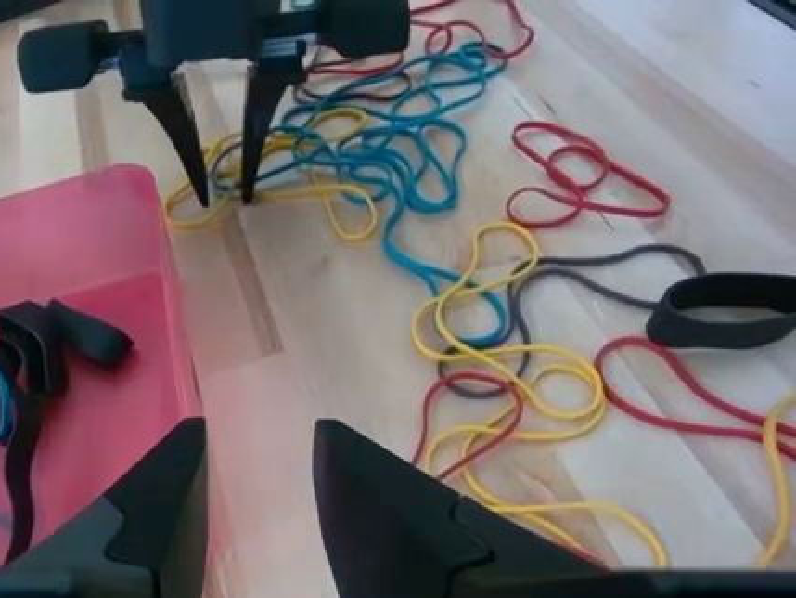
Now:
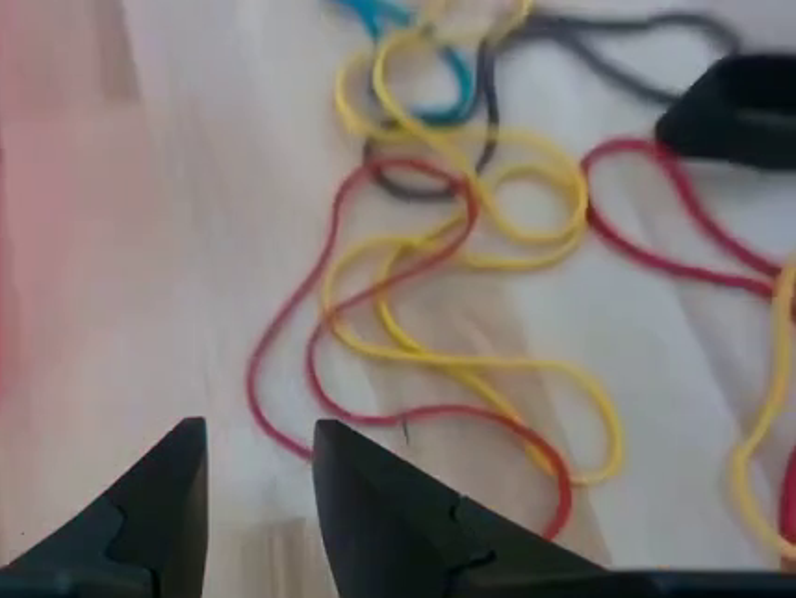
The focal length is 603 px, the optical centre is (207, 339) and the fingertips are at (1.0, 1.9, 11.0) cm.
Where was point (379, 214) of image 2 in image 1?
[455, 412]
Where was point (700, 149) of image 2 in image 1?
[681, 341]
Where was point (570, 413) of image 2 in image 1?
[620, 539]
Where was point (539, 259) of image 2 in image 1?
[576, 429]
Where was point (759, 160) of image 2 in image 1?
[730, 345]
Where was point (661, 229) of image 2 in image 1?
[667, 399]
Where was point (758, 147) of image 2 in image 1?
[725, 337]
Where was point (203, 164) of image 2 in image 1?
[331, 392]
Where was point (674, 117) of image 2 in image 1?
[656, 321]
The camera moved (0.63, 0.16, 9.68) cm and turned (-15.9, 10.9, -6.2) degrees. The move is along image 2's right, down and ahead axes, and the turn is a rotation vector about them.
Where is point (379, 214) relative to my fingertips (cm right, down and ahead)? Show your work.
In image 1: (455, 412)
Lens distortion: small
With the camera's turn undone = (455, 412) rotated by (15.9, -10.9, 6.2) degrees = (329, 263)
Parallax in x = 329 - 379 = -50 px
Pixels from centre = 329 - 207 = 122 px
Depth = (focal length * move right - pixels from centre * move ahead) / parallax = (603 * 0.63 - 122 * 9.68) / (-50) = (379.89 - 1180.96) / (-50) = -801.07 / (-50) = 16.0 cm
Right of the camera = (x - centre x) * depth / focal length = (379 - 207) * 16.0 / 603 = 4.6 cm
Down from the camera = (y - centre y) * depth / focal length = (214 - 339) * 16.0 / 603 = -3.3 cm
Offset = (right, down, depth) - fingertips = (4.6, -3.3, 16.0) - (1.0, 1.9, 11.0) = (3.6, -5.2, 5.0) cm
Between the fingers? no
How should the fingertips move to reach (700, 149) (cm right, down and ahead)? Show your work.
In image 1: (681, 341)
Lens distortion: small
With the camera's turn undone = (681, 341) rotated by (15.9, -10.9, 6.2) degrees = (533, 221)
Parallax in x = 533 - 700 = -167 px
Pixels from centre = 533 - 207 = 326 px
Depth = (focal length * move right - pixels from centre * move ahead) / parallax = (603 * 0.63 - 326 * 9.68) / (-167) = (379.89 - 3155.68) / (-167) = -2775.79 / (-167) = 16.6 cm
Right of the camera: about 13.8 cm
Down from the camera: about -5.3 cm
Offset = (right, down, depth) - fingertips = (13.8, -5.3, 16.6) - (1.0, 1.9, 11.0) = (12.8, -7.2, 5.6) cm
Between the fingers? no
